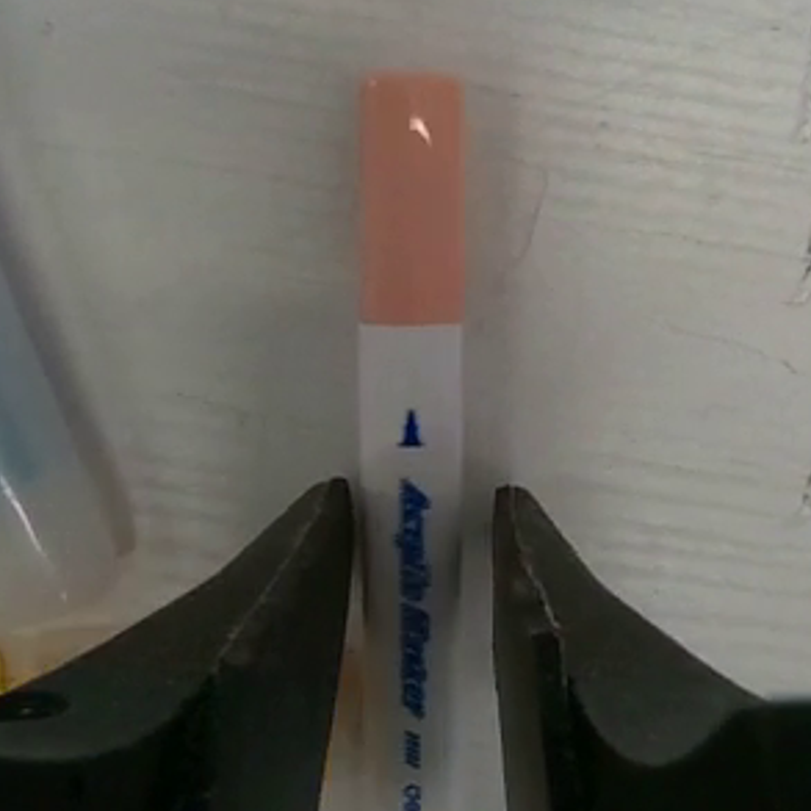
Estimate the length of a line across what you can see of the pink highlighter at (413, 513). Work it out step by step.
Actual span: about 1.2 cm
Endpoints: (363, 513), (460, 513)
Span in the image = 460 - 363 = 97 px
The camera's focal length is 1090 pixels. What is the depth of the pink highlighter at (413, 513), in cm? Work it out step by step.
Distance = focal length * actual span / span in the image = 1090 * 1.2 / 97 = 13.5 cm
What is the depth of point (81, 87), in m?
0.135
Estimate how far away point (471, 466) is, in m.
0.149
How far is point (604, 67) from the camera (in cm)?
13.7
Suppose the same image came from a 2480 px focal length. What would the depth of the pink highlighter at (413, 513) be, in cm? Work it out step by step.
Distance = focal length * actual span / span in the image = 2480 * 1.2 / 97 = 30.7 cm
